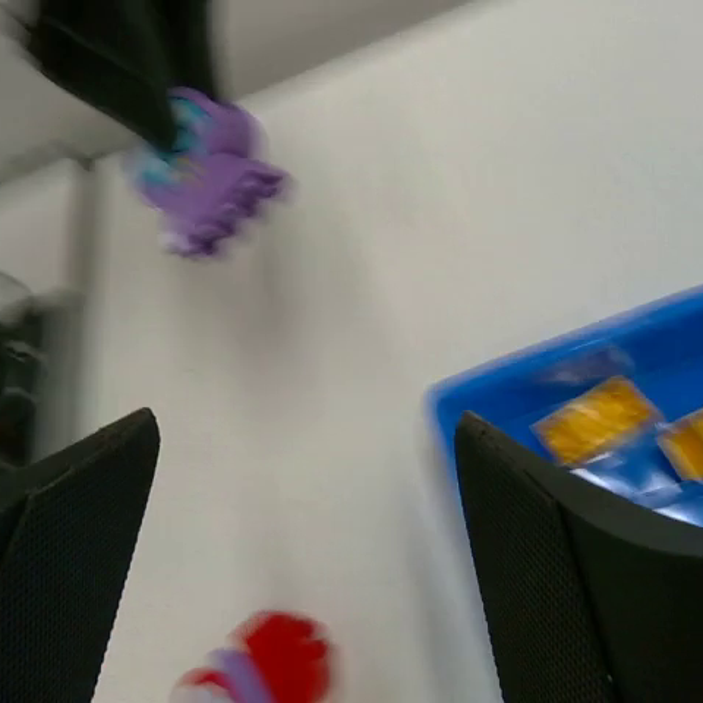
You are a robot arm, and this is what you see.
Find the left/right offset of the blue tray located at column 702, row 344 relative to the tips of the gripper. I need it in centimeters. right 22.8
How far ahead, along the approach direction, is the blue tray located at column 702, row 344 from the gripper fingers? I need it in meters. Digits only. 0.141
